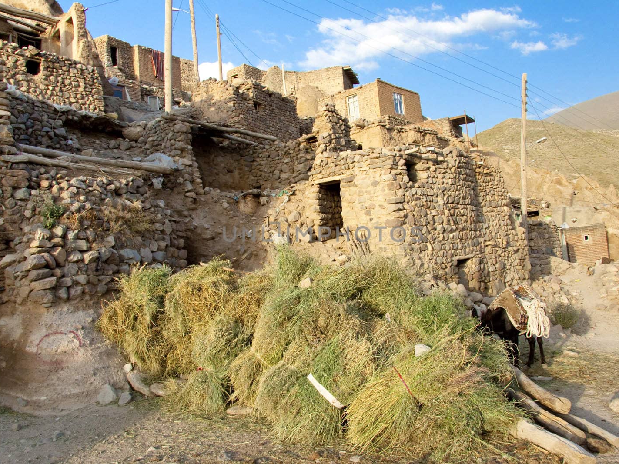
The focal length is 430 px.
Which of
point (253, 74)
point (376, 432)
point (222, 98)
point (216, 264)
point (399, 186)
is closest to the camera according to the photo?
point (376, 432)

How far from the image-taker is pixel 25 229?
5809 mm

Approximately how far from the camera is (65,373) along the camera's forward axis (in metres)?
5.10

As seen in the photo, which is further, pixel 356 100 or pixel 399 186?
pixel 356 100

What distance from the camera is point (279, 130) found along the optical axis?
14.4m

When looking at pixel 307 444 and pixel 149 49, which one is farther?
pixel 149 49

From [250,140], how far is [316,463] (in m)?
10.2

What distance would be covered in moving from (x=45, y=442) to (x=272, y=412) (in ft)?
7.01

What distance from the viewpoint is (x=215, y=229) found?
9.29m

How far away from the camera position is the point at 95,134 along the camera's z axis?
11.6 m

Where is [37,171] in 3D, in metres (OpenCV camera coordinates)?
(-3.94, -0.87, 6.31)

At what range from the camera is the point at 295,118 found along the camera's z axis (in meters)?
15.1

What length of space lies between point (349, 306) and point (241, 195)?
5825mm

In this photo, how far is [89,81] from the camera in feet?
44.1

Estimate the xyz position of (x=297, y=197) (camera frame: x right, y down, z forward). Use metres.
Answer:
(-0.27, -0.82, 10.00)

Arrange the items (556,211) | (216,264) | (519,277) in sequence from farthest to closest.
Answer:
(556,211)
(519,277)
(216,264)

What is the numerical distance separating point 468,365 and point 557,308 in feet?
21.4

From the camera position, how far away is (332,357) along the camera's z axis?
437cm

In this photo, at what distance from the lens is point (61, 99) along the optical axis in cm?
1278

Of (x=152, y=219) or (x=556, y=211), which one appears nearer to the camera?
(x=152, y=219)

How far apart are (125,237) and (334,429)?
172 inches

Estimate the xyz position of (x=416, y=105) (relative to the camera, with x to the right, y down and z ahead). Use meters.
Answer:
(6.10, -7.19, 24.05)

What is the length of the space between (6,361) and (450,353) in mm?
5159
